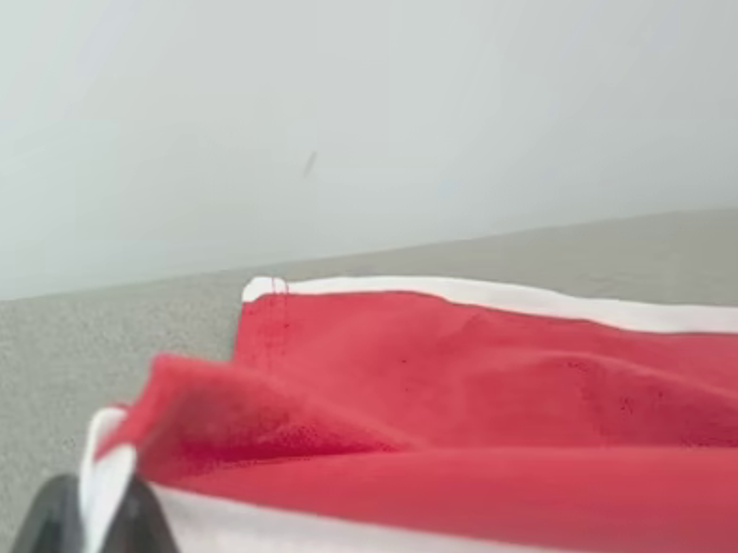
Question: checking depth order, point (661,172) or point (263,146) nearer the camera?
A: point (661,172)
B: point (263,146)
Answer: B

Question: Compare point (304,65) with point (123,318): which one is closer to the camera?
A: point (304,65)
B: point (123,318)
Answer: B

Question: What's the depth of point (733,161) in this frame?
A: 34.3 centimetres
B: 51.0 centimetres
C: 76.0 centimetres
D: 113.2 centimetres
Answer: C

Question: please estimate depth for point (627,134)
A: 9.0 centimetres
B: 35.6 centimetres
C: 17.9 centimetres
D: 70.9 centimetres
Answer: D

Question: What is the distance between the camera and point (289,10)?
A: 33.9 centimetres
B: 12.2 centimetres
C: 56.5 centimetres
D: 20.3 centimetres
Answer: C

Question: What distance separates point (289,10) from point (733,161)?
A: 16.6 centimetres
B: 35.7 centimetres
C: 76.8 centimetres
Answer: B

